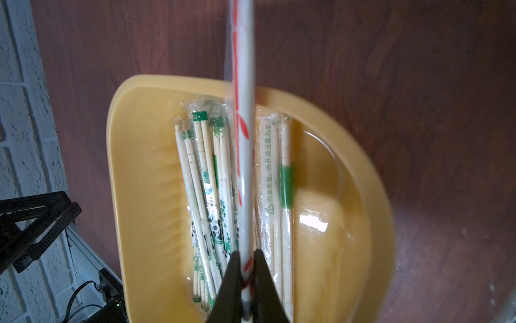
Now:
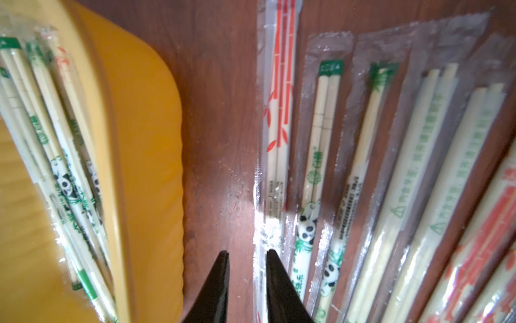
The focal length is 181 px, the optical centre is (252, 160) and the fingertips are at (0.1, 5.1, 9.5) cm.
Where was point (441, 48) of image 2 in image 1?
out of view
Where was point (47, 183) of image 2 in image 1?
[203, 225]
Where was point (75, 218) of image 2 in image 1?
[217, 256]
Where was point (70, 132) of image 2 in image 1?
[229, 189]
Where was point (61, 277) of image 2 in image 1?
[185, 288]
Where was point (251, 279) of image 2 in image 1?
out of view
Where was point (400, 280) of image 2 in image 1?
out of view
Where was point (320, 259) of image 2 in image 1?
out of view
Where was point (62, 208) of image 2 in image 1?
[210, 247]
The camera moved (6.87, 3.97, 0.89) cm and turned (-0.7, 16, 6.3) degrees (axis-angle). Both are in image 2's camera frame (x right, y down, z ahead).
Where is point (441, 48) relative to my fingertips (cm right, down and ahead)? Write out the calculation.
In image 1: out of view, so can't triangulate
Depth ≈ 8.2 cm
Right of the camera ≈ 8.6 cm
Down from the camera ≈ -4.7 cm
Offset = (right, down, depth) − fingertips = (8.6, -4.7, 8.2) − (0.1, 5.1, 9.5) = (8.5, -9.8, -1.3) cm
Between the fingers? no
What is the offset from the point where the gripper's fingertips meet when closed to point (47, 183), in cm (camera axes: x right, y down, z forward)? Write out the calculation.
In image 1: (203, 225)
Lens distortion: small
With the camera's turn undone = (203, 225) rotated by (0.7, -16, -6.3) degrees = (152, 239)
Parallax in x = 152 − 47 = 105 px
Pixels from centre = 152 − 252 = -100 px
Depth = (focal length × move right − pixels from centre × move ahead) / parallax = (181 × 6.87 − (-100) × 0.89) / 105 = (1243.47 − (-89)) / 105 = 1332.47 / 105 = 12.7 cm
Right of the camera = (x − centre x) × depth / focal length = (47 − 252) × 12.7 / 181 = -14.4 cm
Down from the camera = (y − centre y) × depth / focal length = (183 − 160) × 12.7 / 181 = 1.6 cm
Offset = (right, down, depth) − fingertips = (-14.4, 1.6, 12.7) − (0.1, 5.1, 9.5) = (-14.5, -3.5, 3.2) cm
Between the fingers? no
